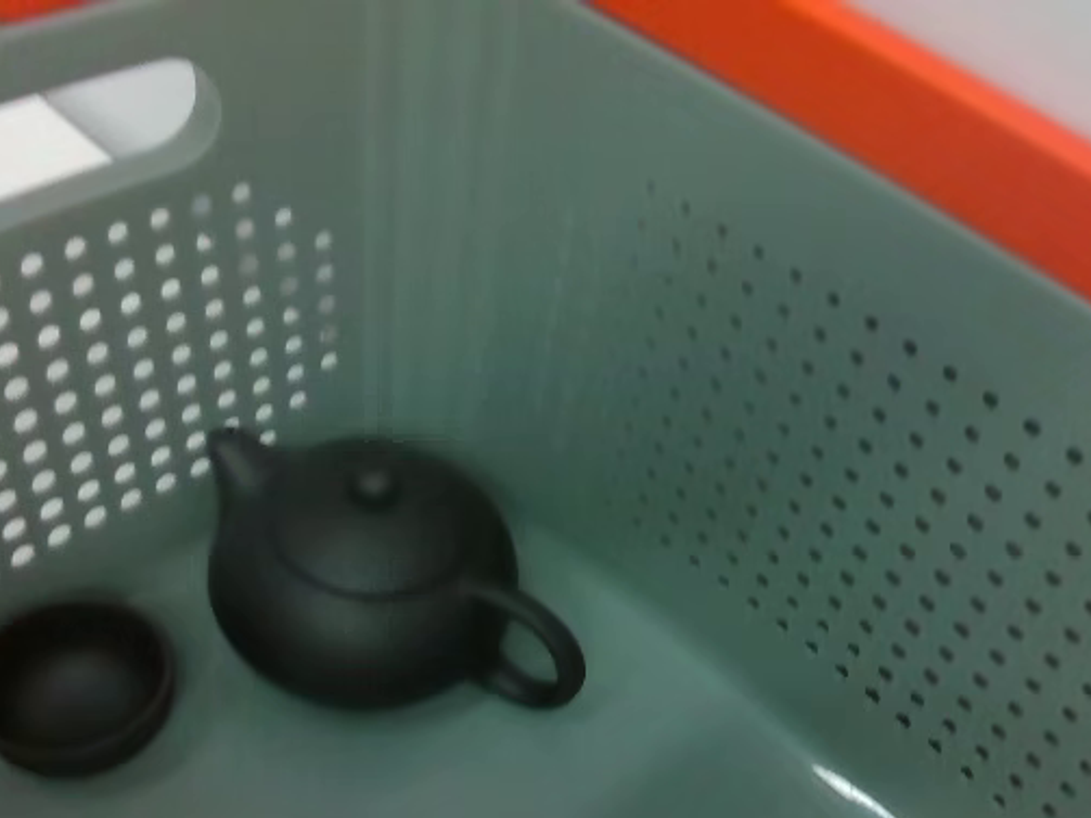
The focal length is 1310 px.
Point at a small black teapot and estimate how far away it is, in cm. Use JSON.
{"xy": [365, 563], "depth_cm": 32.4}
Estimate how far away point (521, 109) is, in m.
0.301
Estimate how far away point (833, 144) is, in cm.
26.5
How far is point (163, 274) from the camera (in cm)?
30.8
